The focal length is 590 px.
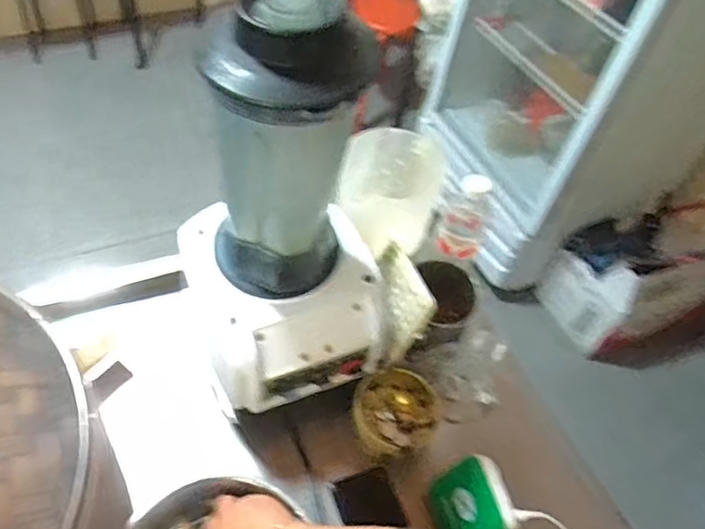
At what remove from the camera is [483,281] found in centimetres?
232.8

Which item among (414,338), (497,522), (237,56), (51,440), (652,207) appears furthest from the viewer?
(652,207)

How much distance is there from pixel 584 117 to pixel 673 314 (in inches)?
36.98

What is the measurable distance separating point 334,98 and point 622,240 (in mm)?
1920

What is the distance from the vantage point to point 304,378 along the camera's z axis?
712 millimetres

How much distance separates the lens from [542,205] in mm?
1932

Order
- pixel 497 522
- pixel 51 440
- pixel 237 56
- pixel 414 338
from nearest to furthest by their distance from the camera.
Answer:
1. pixel 237 56
2. pixel 51 440
3. pixel 497 522
4. pixel 414 338

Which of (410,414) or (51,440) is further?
(410,414)

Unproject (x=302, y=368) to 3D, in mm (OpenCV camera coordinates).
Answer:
(-62, 125, 709)

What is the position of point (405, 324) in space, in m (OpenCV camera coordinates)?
(0.068, 0.082, 0.827)

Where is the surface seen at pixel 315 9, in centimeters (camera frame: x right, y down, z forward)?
(-3.1, -21.2, 48.0)

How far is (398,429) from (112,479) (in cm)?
39.0

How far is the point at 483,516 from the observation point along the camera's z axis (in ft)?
2.25

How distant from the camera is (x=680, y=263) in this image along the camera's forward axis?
2.20m

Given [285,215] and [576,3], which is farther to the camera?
[576,3]

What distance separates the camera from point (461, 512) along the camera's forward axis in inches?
28.00

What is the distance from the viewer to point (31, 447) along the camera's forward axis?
1.814ft

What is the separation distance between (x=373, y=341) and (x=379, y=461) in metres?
0.16

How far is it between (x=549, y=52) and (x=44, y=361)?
1.85m

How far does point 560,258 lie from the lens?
2.08m

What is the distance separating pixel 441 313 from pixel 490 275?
4.554ft

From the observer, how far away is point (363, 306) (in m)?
0.73
